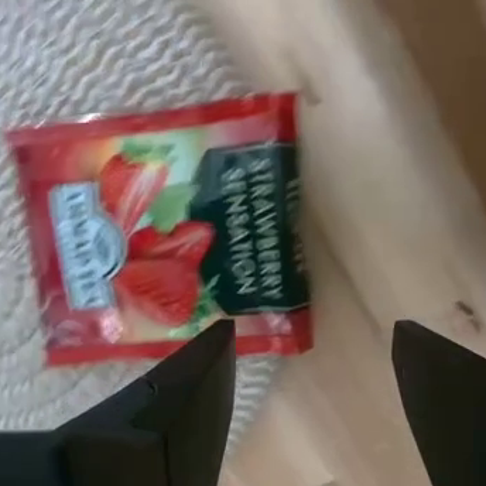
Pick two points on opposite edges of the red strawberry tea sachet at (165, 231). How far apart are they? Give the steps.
Real span ≈ 7.0 cm
Edges: (31, 241), (296, 223)
Span in pixels = √((296 - 31)² + (241 - 223)²) = 266 px
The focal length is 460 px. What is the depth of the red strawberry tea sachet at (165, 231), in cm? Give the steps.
Distance = focal length · real span / span in pixels = 460 · 7.0 / 266 = 12.1 cm
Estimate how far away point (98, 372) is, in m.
0.132
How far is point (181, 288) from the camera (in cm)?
11.8
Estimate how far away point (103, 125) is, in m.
0.114
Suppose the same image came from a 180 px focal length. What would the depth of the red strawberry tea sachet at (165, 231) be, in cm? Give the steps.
Distance = focal length · real span / span in pixels = 180 · 7.0 / 266 = 4.7 cm
